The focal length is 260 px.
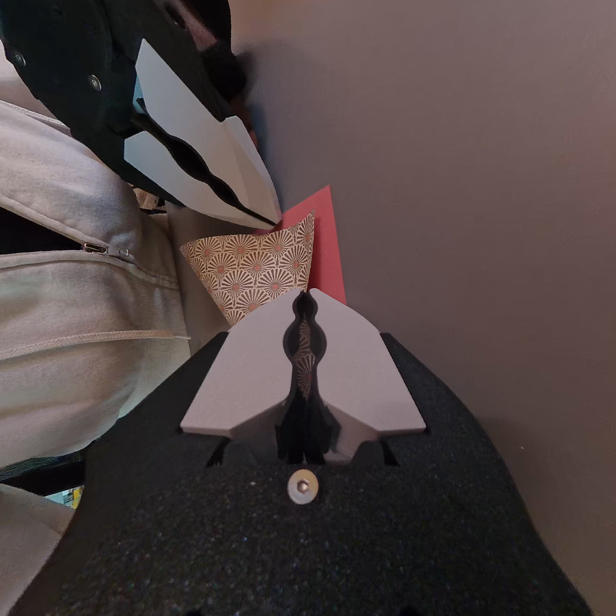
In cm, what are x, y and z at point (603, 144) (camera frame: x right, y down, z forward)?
(7.8, -4.3, 6.8)

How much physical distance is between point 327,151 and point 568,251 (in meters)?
0.11

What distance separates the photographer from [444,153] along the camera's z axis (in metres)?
0.10

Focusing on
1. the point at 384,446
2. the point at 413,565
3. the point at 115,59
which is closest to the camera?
the point at 413,565

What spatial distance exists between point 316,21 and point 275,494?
0.662 feet

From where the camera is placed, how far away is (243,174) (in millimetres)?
138

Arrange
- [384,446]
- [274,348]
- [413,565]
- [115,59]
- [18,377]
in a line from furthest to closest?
1. [18,377]
2. [115,59]
3. [274,348]
4. [384,446]
5. [413,565]

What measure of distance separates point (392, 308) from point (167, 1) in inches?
6.26

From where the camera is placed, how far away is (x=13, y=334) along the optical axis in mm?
176

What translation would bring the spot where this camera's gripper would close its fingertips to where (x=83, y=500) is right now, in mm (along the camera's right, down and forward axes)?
(-43, 46, -94)

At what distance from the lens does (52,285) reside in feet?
0.62

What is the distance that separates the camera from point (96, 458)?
187mm

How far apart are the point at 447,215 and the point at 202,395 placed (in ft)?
0.34

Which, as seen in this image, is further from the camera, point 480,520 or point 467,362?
point 467,362

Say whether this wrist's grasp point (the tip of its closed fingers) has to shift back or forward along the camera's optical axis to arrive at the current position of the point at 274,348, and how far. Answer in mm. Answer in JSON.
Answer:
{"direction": "back", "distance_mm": 56}

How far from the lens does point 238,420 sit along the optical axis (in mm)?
66

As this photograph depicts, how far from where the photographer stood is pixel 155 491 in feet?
0.17

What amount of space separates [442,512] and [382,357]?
0.04m

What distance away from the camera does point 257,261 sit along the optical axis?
15.8 cm

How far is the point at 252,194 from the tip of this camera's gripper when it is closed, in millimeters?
63

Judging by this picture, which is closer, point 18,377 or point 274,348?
point 274,348

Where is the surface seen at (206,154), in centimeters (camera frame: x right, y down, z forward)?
(-5.3, -8.0, 13.5)

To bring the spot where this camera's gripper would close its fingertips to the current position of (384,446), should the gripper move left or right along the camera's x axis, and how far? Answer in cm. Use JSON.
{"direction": "right", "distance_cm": 2.0}

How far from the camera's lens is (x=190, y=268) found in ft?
0.92

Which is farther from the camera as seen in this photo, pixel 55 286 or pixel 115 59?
pixel 55 286

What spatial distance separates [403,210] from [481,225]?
0.03 metres

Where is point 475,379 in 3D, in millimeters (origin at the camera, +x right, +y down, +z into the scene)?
(61, 26, 94)
